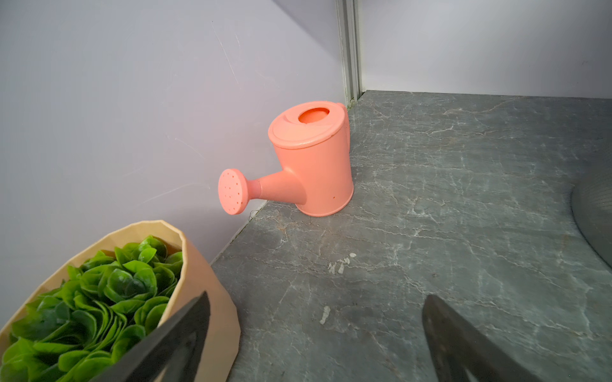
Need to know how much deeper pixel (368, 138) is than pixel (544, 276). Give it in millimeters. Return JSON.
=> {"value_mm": 209}
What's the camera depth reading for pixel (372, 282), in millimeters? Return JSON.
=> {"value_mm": 232}
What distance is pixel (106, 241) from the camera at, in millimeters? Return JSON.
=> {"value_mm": 192}
